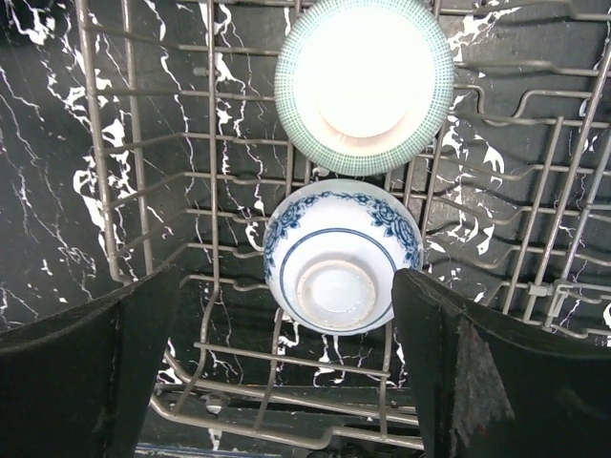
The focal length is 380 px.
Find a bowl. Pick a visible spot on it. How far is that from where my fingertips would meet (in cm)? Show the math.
Where the fingertips would meet: at (285, 274), depth: about 14.9 cm
Bowl: at (338, 238), depth: about 22.5 cm
Forward = object depth - fingertip depth = 22.5 - 14.9 = 7.6 cm
Right of the fingertips: about 2.7 cm
Down from the fingertips: about -1.3 cm
Total distance = sqrt(forward^2 + right^2 + down^2) = sqrt(7.6^2 + 2.7^2 + (-1.3)^2) = 8.2 cm
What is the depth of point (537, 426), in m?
0.065
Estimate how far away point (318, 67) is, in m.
0.188
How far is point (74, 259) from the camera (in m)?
0.331
